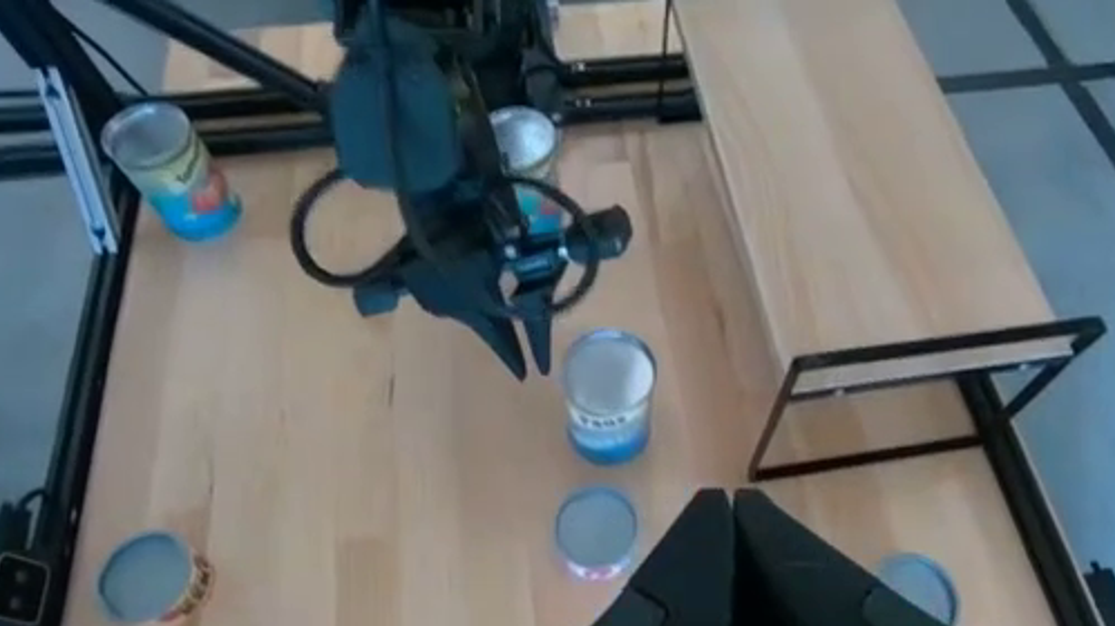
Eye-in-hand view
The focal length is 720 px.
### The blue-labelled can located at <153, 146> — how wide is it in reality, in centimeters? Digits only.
6.6

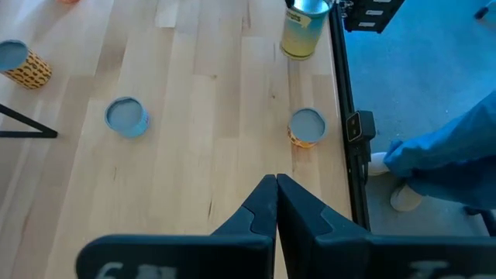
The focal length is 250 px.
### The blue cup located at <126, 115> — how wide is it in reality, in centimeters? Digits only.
7.3

